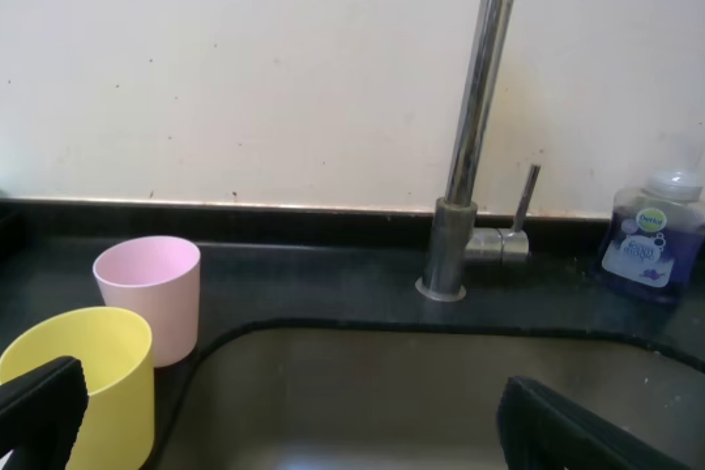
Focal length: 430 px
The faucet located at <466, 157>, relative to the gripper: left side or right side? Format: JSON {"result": "right"}
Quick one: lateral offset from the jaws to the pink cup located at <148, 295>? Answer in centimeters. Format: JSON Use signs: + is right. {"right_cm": -10.1}
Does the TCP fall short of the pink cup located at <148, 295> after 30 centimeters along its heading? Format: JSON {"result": false}
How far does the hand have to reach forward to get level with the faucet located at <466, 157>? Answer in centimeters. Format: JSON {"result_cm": 29.0}
